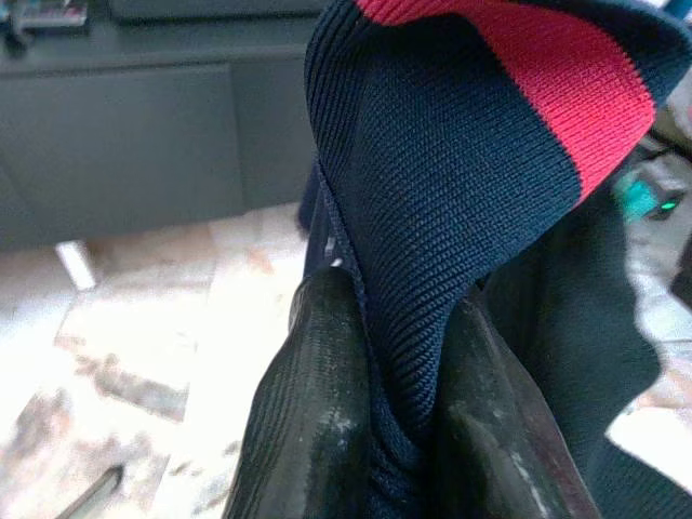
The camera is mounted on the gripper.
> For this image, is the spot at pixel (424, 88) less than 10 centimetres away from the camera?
Yes
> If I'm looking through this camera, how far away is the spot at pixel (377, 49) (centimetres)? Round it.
Estimated at 7 centimetres.
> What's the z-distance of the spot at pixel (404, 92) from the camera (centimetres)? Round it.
Close to 7 centimetres.
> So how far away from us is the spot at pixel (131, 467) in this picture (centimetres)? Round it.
Roughly 74 centimetres.
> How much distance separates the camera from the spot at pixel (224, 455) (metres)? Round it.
It's roughly 0.76 metres from the lens.
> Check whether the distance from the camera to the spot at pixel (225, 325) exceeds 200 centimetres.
No
